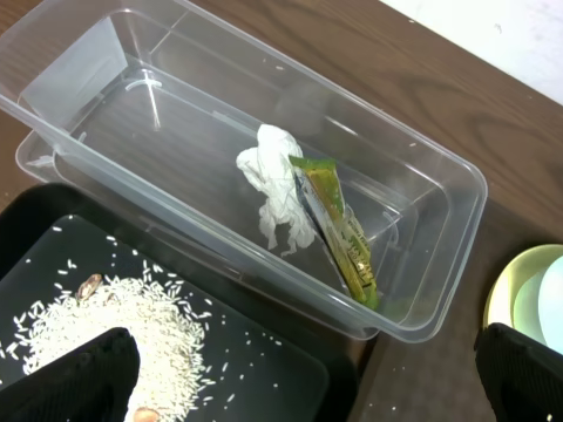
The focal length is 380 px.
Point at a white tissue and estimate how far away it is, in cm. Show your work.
Location: (263, 163)
Edges: (259, 131), (301, 248)
Size in the image = √((301 − 259)² + (248 − 131)²) = 124 px
True size ≈ 10.3 cm
Distance from the camera = focal length × true size ÷ size in the image = 380 × 10.3 ÷ 124 = 31.6 cm
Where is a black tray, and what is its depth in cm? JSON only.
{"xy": [303, 363], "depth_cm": 29.8}
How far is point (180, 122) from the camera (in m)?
0.351
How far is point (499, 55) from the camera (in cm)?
45.8
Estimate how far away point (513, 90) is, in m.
0.460
